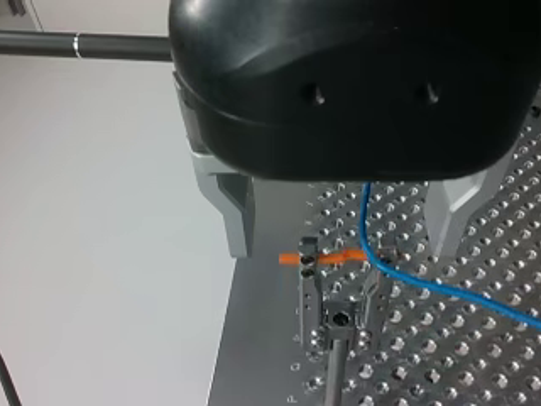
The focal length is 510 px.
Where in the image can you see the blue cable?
[486, 303]

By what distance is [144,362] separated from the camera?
341 mm

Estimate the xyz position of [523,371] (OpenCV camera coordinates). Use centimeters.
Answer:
(15.4, 10.3, 30.2)

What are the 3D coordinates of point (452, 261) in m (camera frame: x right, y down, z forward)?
(0.131, 0.042, 0.361)

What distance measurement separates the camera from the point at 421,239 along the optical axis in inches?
14.81

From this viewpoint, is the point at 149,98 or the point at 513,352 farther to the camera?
the point at 149,98

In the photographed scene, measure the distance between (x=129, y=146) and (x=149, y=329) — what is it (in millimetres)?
214

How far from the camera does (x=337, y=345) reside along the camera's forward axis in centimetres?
20.3

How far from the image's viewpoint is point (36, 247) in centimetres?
42.1

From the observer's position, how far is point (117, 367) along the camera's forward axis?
0.340m

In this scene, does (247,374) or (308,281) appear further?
(247,374)

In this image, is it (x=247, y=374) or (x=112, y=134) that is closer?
(x=247, y=374)

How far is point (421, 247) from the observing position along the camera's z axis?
37.4 cm

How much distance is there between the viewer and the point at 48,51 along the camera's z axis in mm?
664

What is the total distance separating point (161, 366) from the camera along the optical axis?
338 millimetres

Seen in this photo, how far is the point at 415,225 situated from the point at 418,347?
0.341ft

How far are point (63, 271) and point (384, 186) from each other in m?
0.259
